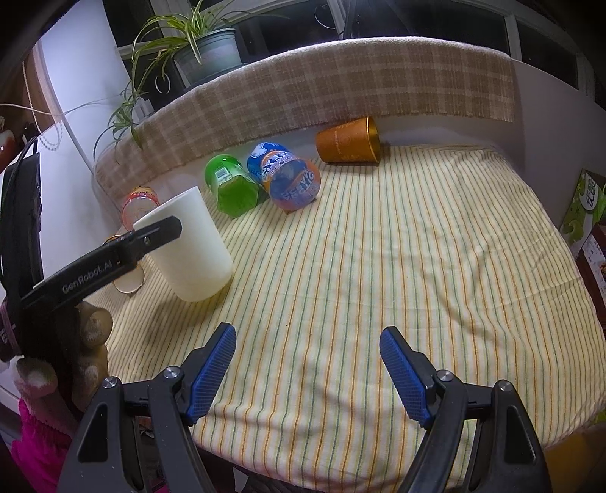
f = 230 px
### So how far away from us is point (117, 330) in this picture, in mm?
Roughly 240 millimeters.

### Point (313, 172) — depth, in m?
I'd say 0.266 meters.

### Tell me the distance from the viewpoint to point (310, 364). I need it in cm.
The depth is 16.1 centimeters.

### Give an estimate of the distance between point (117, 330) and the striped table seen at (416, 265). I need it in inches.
The distance is about 14.9 inches.

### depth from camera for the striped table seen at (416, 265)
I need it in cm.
19.0 centimeters, roughly.

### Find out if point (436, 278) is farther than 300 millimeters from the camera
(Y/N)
N

